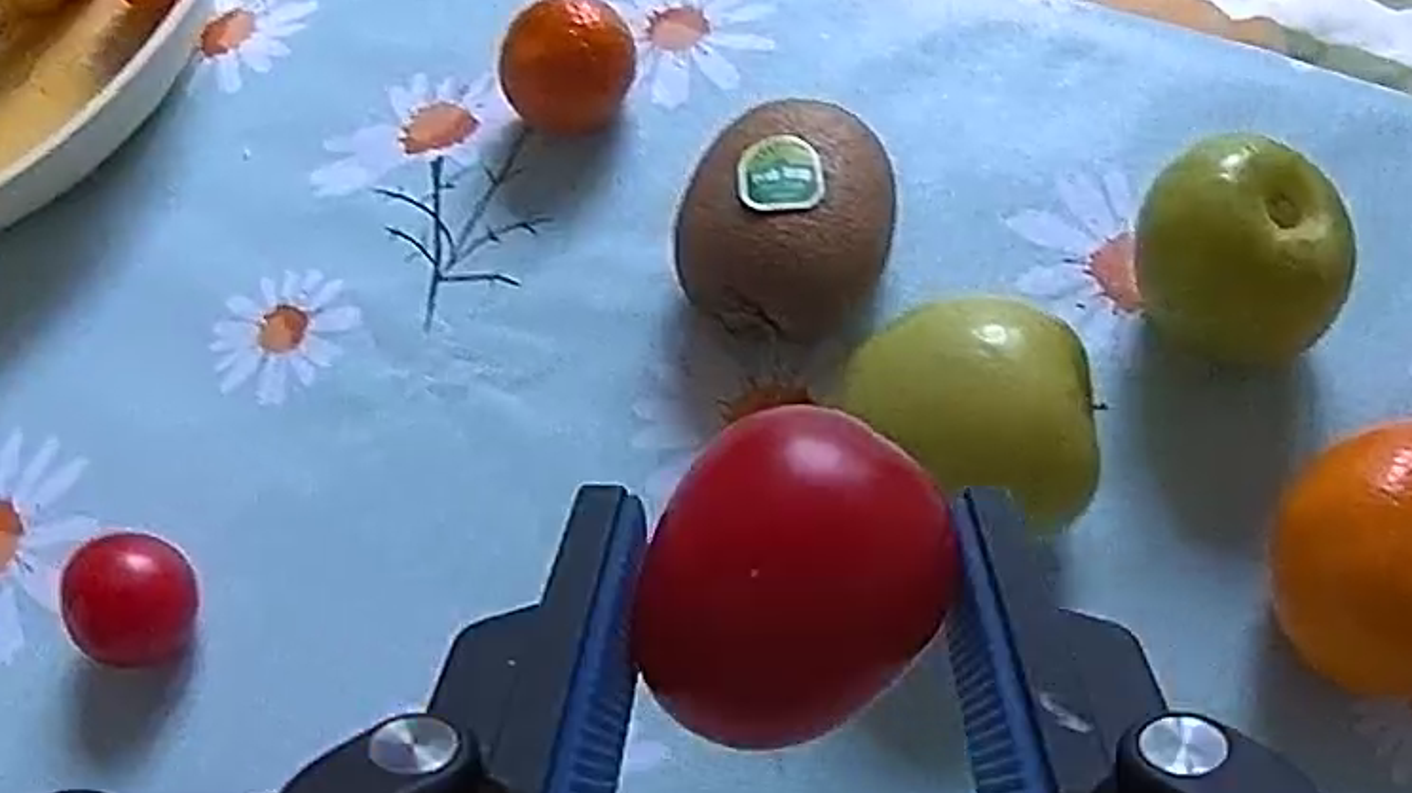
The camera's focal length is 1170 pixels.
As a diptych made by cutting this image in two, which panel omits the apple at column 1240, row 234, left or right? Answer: Left.
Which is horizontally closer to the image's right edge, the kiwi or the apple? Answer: The apple.
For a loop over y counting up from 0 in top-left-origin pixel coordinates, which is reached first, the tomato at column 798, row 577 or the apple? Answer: The apple.
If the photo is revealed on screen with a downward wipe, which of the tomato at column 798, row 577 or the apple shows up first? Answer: The apple.
